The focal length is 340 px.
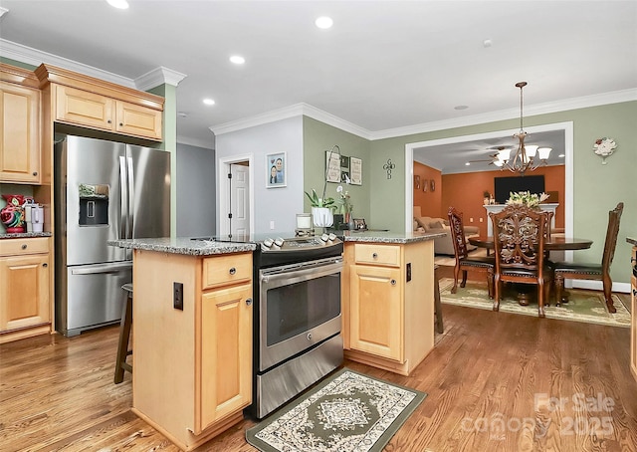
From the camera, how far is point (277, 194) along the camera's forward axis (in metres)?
5.04

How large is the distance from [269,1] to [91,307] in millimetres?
2932

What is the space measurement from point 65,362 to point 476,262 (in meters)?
4.08

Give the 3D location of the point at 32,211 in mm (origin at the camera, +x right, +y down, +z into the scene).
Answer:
(-2545, -128, 3014)

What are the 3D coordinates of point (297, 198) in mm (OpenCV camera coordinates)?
(-304, -389, 4820)

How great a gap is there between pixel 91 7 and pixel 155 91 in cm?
122

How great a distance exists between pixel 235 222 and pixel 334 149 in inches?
85.6

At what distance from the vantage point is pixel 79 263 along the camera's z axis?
2.96 m

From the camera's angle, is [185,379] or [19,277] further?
[19,277]

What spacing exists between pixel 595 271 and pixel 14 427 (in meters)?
4.79

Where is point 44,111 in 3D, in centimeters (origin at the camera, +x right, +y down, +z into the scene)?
(-244, -102, 302)

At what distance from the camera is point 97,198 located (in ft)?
10.0

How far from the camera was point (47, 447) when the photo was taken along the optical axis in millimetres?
1498

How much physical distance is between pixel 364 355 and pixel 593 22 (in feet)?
10.4

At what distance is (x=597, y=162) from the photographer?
14.8 ft

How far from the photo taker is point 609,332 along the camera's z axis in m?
2.95

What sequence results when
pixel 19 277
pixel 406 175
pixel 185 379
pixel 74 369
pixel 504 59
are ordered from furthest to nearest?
pixel 406 175 → pixel 504 59 → pixel 19 277 → pixel 74 369 → pixel 185 379

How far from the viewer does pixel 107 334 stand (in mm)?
3004

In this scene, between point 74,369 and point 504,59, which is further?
point 504,59

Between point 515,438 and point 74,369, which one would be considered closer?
point 515,438

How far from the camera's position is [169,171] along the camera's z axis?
354cm

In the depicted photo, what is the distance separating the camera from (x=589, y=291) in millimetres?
4539

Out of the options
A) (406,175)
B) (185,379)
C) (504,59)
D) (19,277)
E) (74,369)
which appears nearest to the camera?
(185,379)
